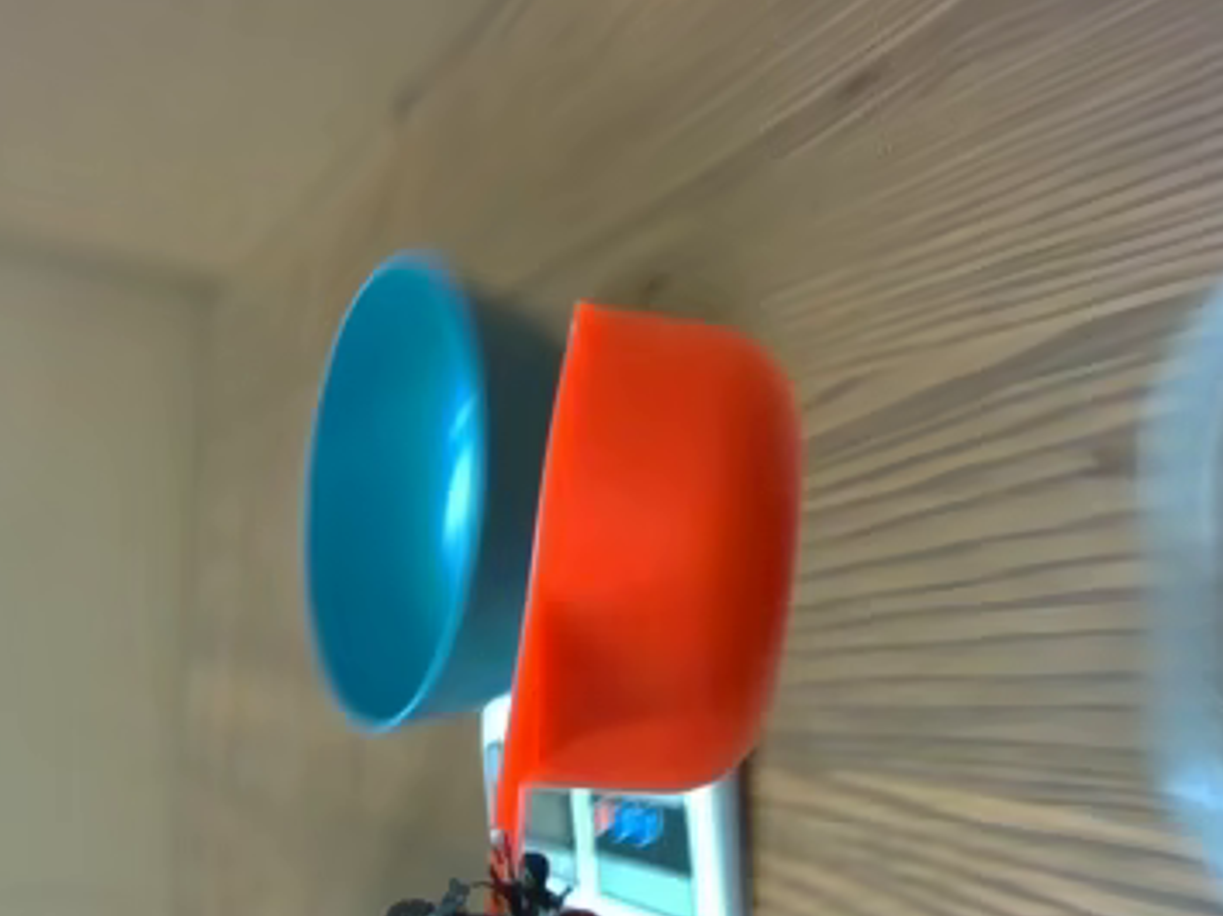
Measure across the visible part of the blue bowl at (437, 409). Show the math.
Actual span ≈ 15.6 cm
Edges: (387, 727), (454, 283)
Span in pixels = sqrt((454 - 387)^2 + (727 - 283)^2) = 449 px
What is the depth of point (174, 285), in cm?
108.7
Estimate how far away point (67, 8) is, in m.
0.633
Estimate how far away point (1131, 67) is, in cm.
26.7
